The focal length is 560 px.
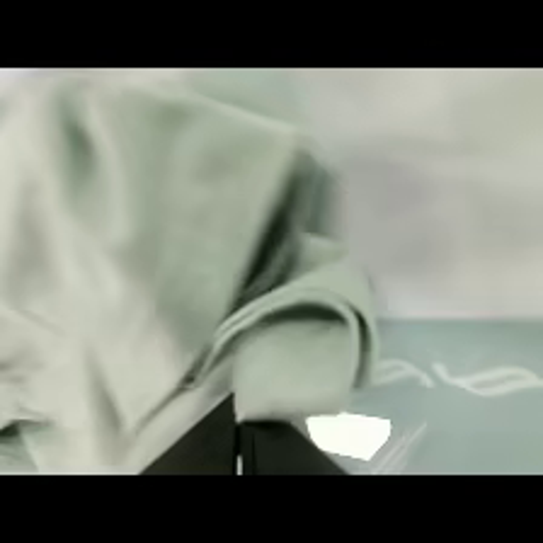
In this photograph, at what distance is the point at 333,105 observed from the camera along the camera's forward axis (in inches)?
6.18

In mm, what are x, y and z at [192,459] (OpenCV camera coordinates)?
(-11, 39, 138)

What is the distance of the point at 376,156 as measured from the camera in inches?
6.18

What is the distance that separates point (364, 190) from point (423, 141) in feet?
0.077

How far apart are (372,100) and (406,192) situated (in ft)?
0.089

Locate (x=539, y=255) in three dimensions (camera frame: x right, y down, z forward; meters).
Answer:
(0.077, -0.012, 0.142)

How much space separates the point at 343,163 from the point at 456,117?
0.036 metres

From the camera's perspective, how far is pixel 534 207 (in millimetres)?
137

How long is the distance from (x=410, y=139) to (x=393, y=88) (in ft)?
0.046

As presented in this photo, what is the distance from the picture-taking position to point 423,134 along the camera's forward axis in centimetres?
14.5

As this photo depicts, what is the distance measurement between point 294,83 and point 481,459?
0.424 feet

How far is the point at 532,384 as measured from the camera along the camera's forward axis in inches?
6.26

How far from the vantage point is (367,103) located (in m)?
0.150

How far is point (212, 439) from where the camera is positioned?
150 mm

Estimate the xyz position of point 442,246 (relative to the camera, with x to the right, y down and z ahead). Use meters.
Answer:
(0.059, -0.016, 0.159)

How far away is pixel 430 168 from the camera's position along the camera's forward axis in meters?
0.149

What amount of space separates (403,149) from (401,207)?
17 millimetres

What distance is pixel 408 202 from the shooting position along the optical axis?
15.8cm
